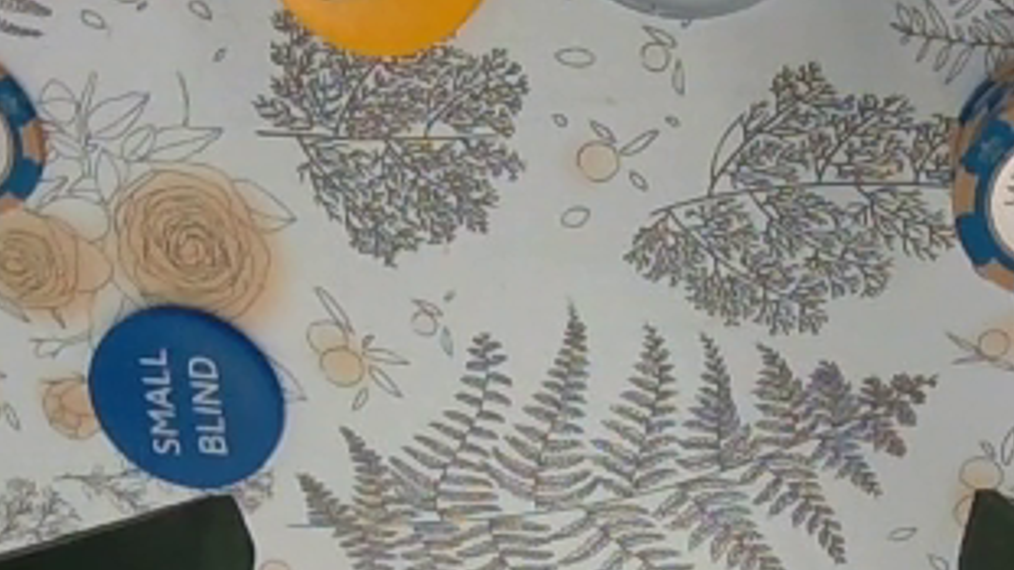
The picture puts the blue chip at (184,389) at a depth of 309 mm.
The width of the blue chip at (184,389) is 49 mm.
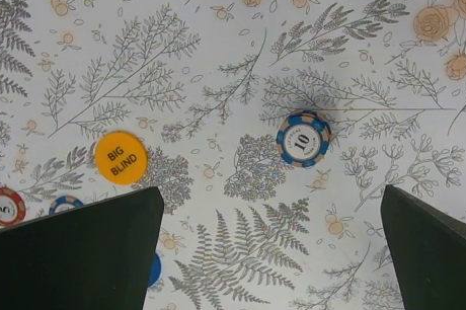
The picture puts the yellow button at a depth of 357 mm.
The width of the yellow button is 49 mm.
